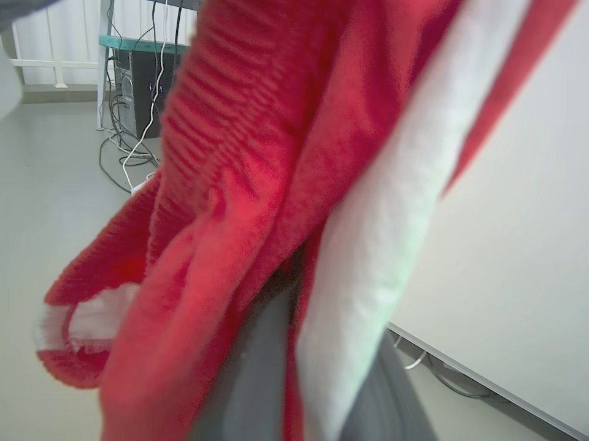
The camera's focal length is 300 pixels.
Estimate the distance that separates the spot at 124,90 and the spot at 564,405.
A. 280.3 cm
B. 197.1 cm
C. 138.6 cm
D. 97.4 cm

B

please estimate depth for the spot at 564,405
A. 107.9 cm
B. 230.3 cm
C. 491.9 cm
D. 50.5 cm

D

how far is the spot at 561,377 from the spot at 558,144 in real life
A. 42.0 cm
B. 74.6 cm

A

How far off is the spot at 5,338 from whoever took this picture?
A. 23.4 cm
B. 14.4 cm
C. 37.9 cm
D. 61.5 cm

D

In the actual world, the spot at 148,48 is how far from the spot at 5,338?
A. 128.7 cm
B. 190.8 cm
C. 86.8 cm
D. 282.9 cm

A

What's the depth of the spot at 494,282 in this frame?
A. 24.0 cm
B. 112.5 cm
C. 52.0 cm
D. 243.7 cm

C

